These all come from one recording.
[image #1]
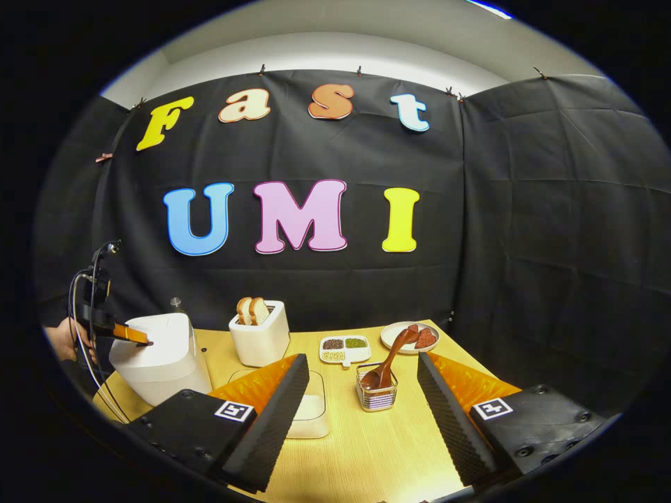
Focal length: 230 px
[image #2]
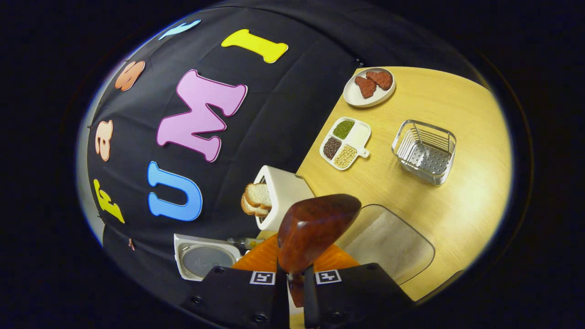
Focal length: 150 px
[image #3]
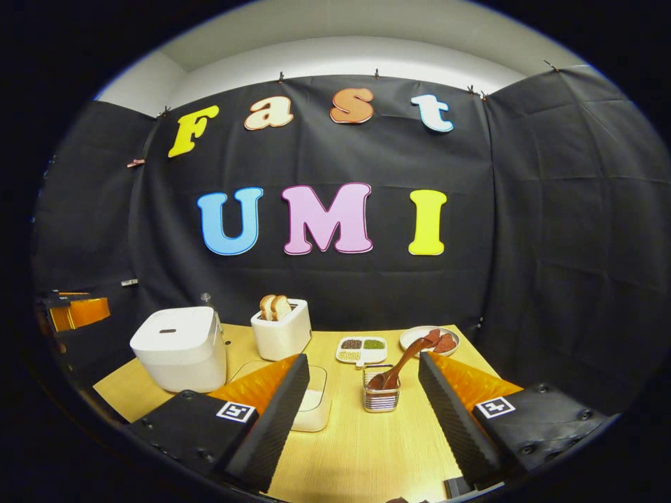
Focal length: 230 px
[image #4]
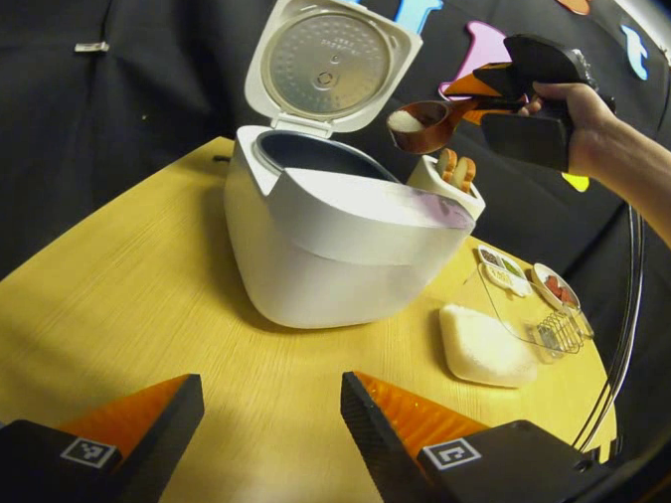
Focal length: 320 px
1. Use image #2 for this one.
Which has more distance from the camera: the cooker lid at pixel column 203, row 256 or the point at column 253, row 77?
point at column 253, row 77
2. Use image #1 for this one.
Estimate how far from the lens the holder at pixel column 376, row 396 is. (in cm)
34.9
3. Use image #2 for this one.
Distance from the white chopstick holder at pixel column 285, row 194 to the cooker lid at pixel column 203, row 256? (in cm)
36.7
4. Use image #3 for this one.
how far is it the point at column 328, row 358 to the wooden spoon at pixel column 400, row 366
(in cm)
30.1
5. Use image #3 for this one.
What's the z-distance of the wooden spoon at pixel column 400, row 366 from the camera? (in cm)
37.7
